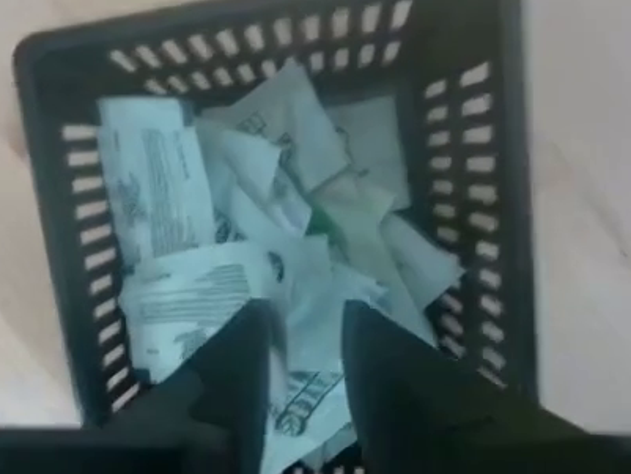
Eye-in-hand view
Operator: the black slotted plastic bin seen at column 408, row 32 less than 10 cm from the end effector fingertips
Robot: yes
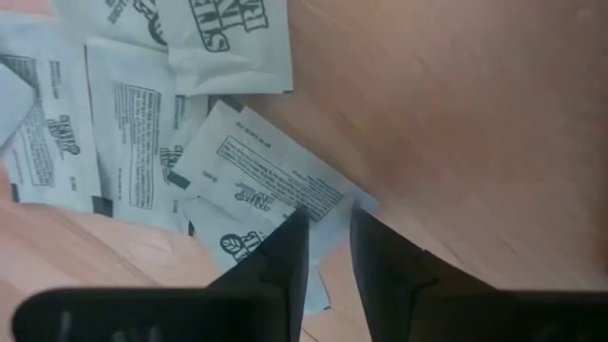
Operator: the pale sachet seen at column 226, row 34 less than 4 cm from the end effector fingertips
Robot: no
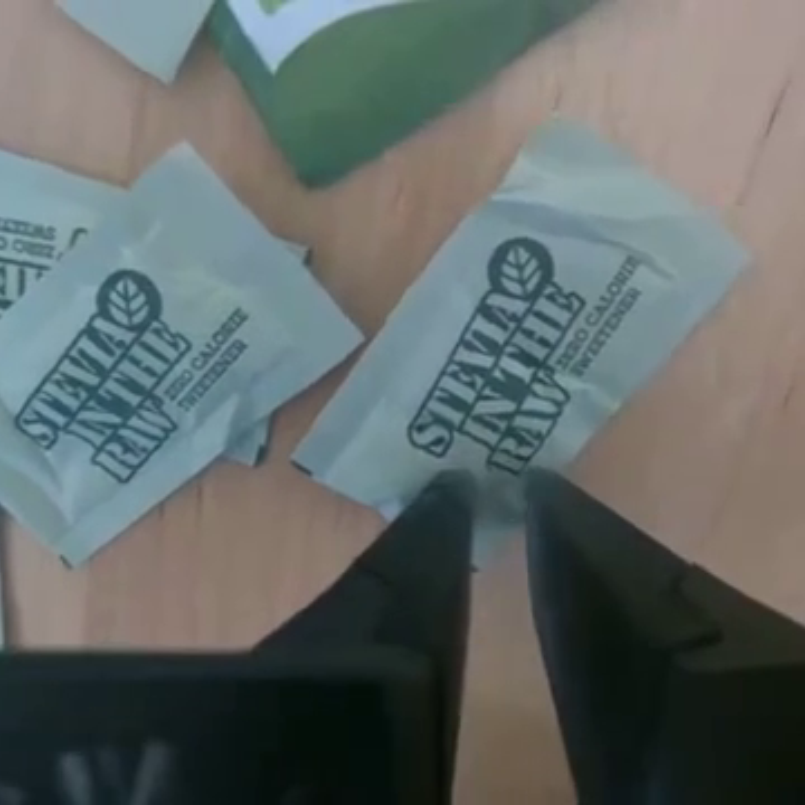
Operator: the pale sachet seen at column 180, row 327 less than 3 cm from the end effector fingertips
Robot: no
